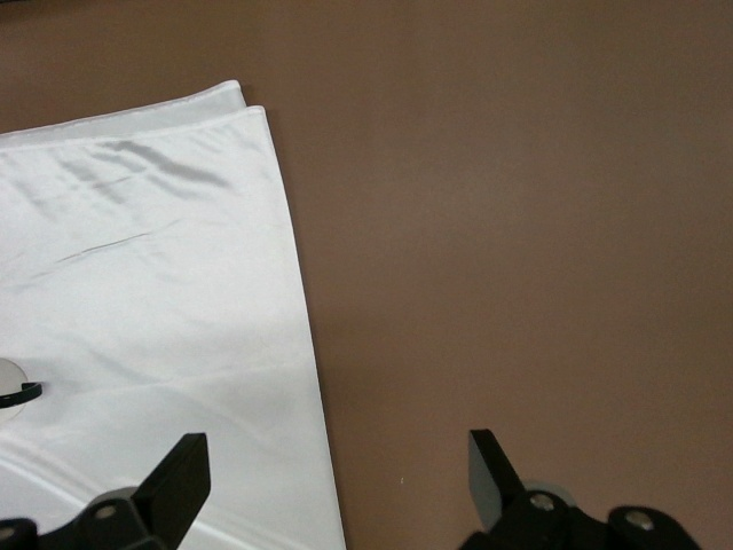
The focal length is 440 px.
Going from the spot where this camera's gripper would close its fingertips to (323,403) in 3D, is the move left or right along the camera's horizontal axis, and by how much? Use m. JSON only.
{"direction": "left", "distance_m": 0.052}

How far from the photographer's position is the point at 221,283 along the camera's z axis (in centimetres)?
59.4

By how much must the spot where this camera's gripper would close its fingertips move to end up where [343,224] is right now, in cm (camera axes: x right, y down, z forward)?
(-2.4, -13.0, 42.7)

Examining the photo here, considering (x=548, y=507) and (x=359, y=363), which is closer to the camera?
(x=548, y=507)

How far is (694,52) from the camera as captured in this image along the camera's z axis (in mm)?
573

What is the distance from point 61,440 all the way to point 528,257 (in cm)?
68.7

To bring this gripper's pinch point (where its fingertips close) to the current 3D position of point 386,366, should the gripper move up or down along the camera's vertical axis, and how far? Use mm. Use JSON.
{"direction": "down", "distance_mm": 61}

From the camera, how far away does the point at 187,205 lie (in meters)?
0.587

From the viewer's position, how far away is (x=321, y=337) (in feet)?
1.969

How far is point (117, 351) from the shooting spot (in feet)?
1.966

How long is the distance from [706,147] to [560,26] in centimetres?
24.9

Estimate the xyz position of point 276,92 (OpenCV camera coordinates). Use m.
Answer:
(-0.122, -0.243, 0.580)

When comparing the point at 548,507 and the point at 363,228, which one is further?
the point at 363,228

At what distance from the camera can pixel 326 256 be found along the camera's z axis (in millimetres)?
593

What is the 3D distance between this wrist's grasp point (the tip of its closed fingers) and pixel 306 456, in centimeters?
48.7

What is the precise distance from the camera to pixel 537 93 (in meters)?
0.578

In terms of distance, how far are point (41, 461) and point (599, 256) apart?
812mm

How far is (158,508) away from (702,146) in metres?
0.719

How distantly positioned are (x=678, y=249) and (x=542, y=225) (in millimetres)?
187

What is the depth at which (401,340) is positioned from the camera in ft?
1.967

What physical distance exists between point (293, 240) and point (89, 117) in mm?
314

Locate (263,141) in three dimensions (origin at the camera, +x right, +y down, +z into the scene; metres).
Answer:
(-0.137, -0.176, 0.575)

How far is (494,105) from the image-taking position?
1.902 feet

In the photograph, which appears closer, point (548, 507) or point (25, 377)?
point (548, 507)

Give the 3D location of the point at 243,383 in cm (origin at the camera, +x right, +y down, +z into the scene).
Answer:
(-17.1, 14.5, 60.2)
